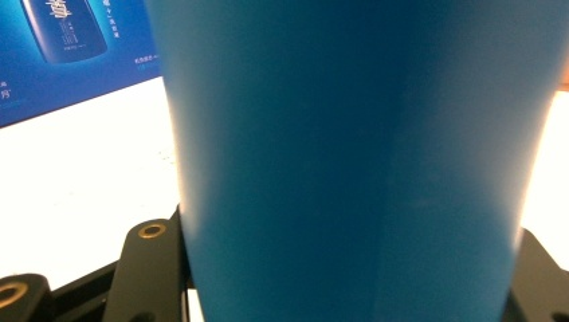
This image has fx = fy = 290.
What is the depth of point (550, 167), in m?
0.187
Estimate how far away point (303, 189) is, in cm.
4.5
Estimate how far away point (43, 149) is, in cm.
25.0
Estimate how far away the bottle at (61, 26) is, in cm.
29.5
